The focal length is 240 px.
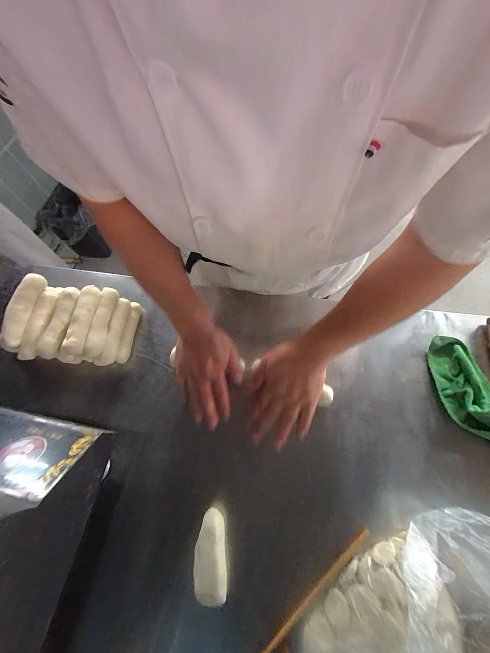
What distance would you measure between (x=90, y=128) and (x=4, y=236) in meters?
0.882

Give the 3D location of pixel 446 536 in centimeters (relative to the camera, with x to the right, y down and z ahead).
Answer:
(23.8, 24.8, 28.7)

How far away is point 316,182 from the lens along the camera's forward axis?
22.4 centimetres

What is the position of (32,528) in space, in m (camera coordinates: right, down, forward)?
(-0.234, 0.223, 0.268)

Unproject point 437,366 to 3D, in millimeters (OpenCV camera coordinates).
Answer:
(347, 73, 438)

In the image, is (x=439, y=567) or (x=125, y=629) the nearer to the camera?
(x=439, y=567)

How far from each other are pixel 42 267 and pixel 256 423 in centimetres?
100.2

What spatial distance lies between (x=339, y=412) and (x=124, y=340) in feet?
1.414

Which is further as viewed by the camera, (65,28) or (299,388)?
(299,388)

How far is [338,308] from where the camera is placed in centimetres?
36.0

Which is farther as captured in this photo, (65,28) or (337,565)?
(337,565)

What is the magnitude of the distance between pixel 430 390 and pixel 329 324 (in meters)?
0.241

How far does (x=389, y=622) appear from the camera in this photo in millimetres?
291

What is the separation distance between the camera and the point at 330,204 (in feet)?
0.776

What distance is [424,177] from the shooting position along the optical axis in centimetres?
17.1

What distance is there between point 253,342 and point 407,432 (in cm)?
31.2

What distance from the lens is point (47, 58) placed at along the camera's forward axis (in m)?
0.173

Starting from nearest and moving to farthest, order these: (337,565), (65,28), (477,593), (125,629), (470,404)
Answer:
(65,28) → (477,593) → (337,565) → (470,404) → (125,629)

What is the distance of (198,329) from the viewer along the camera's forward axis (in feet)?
1.399

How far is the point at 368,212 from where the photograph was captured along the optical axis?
22.5 centimetres

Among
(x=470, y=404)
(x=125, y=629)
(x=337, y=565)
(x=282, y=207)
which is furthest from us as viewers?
(x=125, y=629)

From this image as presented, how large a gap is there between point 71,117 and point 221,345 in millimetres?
325

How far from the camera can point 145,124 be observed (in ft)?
0.658
